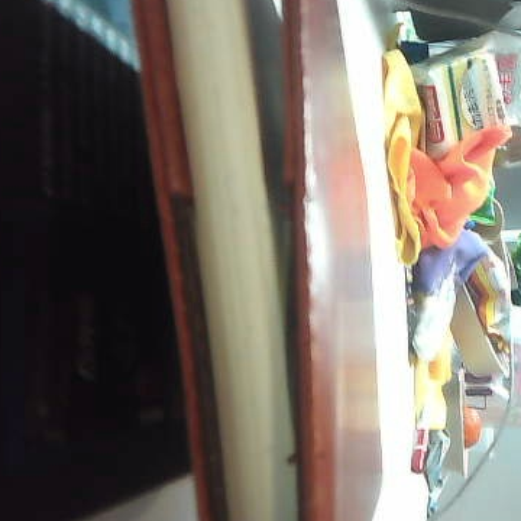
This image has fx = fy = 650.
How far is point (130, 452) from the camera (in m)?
0.170
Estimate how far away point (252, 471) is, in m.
0.073
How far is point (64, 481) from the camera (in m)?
0.144
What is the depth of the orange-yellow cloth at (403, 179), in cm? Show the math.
Real span: about 24.2 cm
Edge pixels: (403, 55), (403, 262)
Span in pixels = 262 - 55 = 207 px
Distance from the camera = focal length * real span / span in pixels = 650 * 24.2 / 207 = 76.0 cm
